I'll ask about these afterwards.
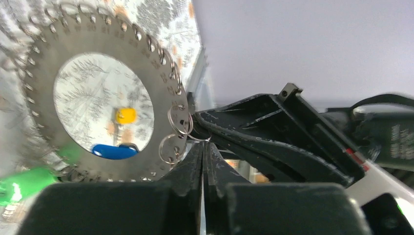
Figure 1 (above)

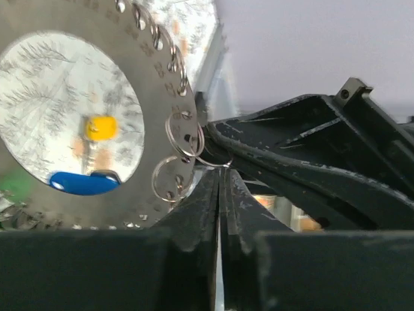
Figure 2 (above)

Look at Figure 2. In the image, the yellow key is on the left.
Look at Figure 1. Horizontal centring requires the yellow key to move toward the right.
